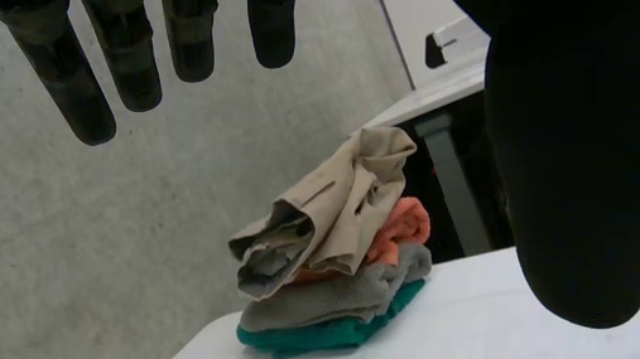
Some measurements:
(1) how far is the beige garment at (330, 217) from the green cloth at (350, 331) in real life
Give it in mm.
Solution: 140
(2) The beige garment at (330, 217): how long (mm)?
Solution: 257
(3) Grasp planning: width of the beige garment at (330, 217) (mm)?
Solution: 110
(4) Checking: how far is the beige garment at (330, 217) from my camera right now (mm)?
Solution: 536
